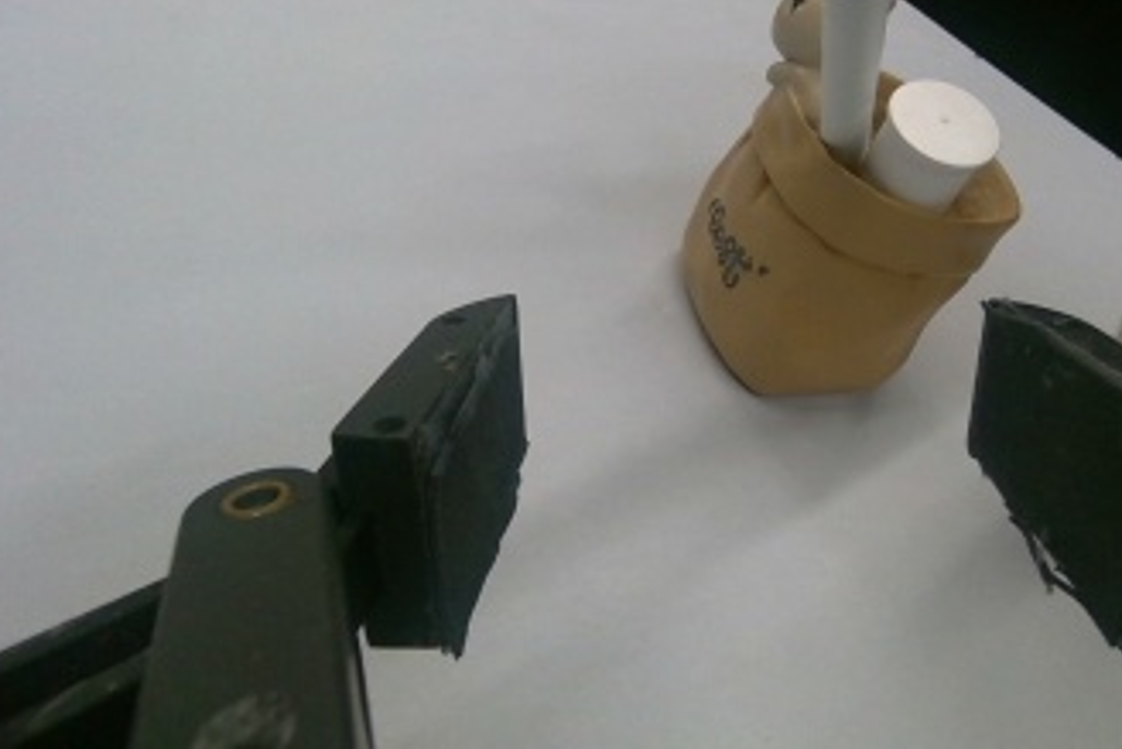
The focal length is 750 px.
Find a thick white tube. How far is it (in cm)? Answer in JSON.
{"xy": [928, 138], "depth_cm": 16.5}
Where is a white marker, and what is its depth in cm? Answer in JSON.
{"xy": [850, 22], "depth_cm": 14.2}
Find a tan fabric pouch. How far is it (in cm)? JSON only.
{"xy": [839, 265], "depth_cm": 18.9}
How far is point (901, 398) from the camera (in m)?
0.250
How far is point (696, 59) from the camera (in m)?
0.377
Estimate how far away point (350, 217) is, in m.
0.223
